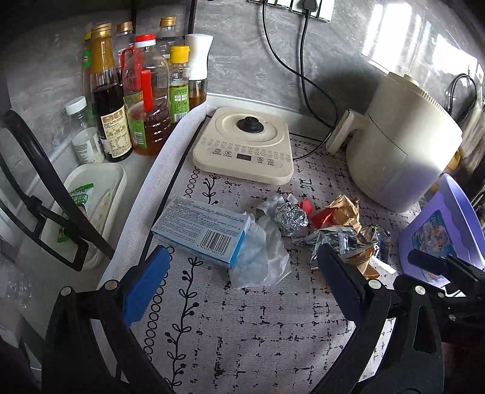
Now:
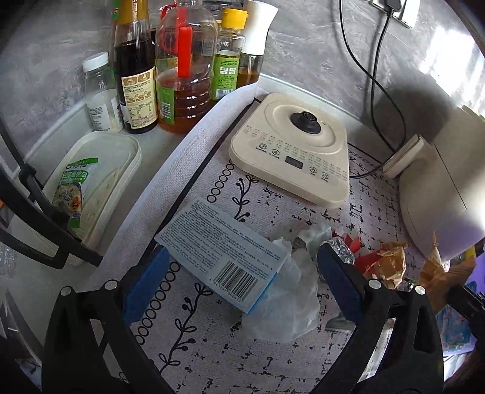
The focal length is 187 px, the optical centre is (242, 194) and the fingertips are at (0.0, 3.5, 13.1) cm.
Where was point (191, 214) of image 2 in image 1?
[174, 206]
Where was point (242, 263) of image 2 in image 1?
[217, 229]
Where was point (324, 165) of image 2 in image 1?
[269, 153]
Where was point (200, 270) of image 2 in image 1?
[189, 241]
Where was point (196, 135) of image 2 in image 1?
[165, 153]
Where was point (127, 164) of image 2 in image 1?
[117, 184]
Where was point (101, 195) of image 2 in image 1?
[102, 210]
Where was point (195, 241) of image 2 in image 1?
[181, 223]
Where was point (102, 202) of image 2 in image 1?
[104, 216]
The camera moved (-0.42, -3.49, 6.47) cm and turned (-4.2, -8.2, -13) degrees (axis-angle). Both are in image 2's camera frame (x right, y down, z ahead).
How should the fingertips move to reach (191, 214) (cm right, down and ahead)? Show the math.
In image 1: (174, 206)
Lens distortion: small
Corrected for the turn = (174, 206) rotated by (4.2, 8.2, 13) degrees = (203, 180)
Shift in y = 180 - 214 = -34 px
Pixels from centre = 180 - 194 = -14 px
Depth = (focal length * move down - pixels from centre * move ahead) / shift = (187 * (-3.49) - (-14) * 6.47) / (-34) = (-652.63 - (-90.58)) / (-34) = -562.05 / (-34) = 16.5 cm
Right of the camera = (x - centre x) * depth / focal length = (191 - 242) * 16.5 / 187 = -4.5 cm
Down from the camera = (y - centre y) * depth / focal length = (214 - 194) * 16.5 / 187 = 1.8 cm
From the fingertips = (right, down, depth) - fingertips = (-4.5, 1.8, 16.5) - (0.0, 3.5, 13.1) = (-4.5, -1.7, 3.4) cm
Between the fingers? no
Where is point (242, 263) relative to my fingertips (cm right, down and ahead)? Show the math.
In image 1: (217, 229)
Lens distortion: small
Corrected for the turn = (217, 229) rotated by (4.2, 8.2, 13) degrees = (238, 211)
Shift in y = 211 - 263 = -52 px
Pixels from centre = 211 - 194 = 17 px
Depth = (focal length * move down - pixels from centre * move ahead) / shift = (187 * (-3.49) - 17 * 6.47) / (-52) = (-652.63 - 109.99) / (-52) = -762.62 / (-52) = 14.7 cm
Right of the camera ~ 0.0 cm
Down from the camera ~ 5.7 cm
From the fingertips = (right, down, depth) - fingertips = (0.0, 5.7, 14.7) - (0.0, 3.5, 13.1) = (0.0, 2.2, 1.6) cm
Between the fingers? no
